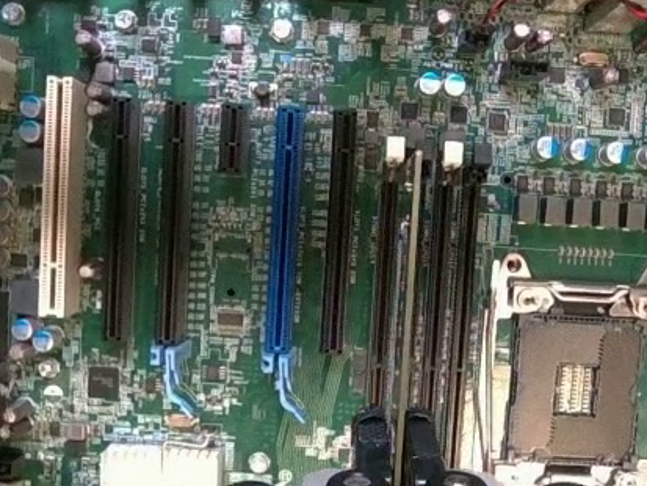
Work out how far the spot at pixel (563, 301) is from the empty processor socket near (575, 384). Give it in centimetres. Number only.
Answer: 3.3
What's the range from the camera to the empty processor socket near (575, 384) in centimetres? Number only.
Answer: 23.4
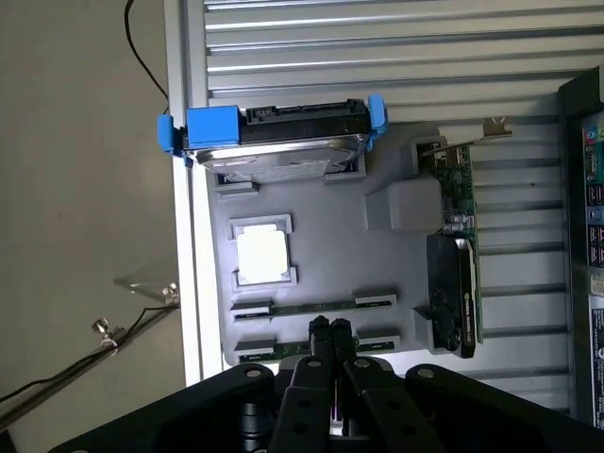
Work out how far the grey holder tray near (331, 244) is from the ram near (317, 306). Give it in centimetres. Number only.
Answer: 5.7
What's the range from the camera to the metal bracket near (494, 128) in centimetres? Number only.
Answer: 21.8
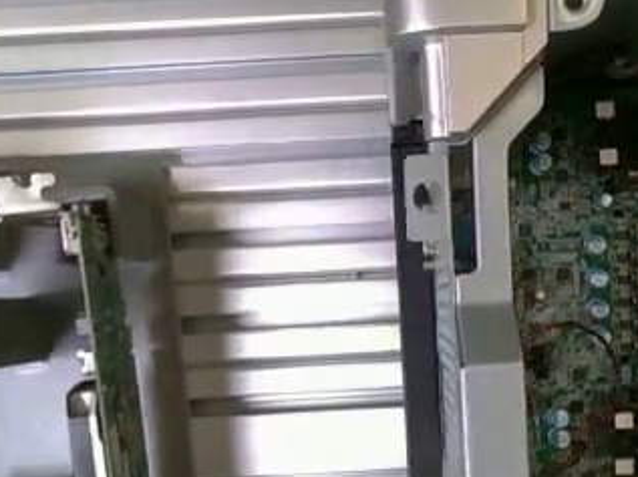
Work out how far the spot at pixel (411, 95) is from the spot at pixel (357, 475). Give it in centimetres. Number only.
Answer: 19.0
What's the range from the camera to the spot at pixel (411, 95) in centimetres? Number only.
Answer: 27.1
